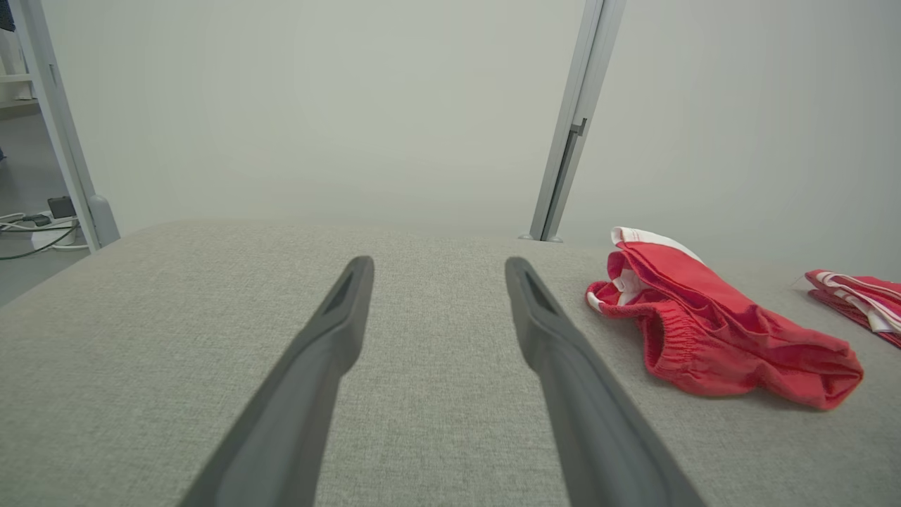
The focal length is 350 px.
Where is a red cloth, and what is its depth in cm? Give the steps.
Pixel: (723, 347)
Edges: (692, 393), (745, 297)
Span in pixels = √((745 − 692)² + (393 − 297)²) = 110 px
True span ≈ 7.6 cm
Depth = focal length × true span / span in pixels = 350 × 7.6 / 110 = 24.2 cm
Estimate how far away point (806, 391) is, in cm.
22.9
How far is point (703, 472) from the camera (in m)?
0.198
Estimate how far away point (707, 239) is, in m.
0.799
